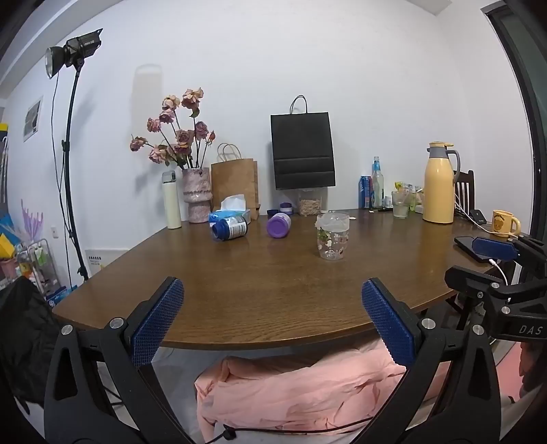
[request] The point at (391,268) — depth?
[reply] 35.7 cm, roughly.
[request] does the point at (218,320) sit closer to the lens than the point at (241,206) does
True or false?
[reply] true
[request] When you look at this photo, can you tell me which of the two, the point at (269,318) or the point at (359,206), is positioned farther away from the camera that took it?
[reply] Probably the point at (359,206).
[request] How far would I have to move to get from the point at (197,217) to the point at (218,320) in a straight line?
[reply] Approximately 68.3 cm.
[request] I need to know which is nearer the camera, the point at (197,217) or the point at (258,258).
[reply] The point at (258,258), I think.
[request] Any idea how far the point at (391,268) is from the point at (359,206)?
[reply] roughly 70.0 cm
